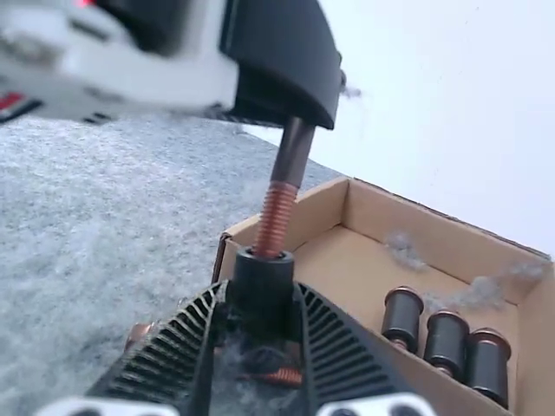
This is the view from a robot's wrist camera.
depth reading for the black sleeve at pixel column 260, row 286: 11.5 cm
camera range to point column 431, row 246: 28.9 cm
point column 373, row 391 distance from lens: 8.0 cm
sensor-to-point column 194, row 180 distance: 34.6 cm
distance point column 431, row 246 to the black sleeve at pixel column 260, row 286: 21.1 cm
point column 373, row 391 / point column 408, row 76 distance: 36.0 cm
range to point column 358, row 224: 31.1 cm
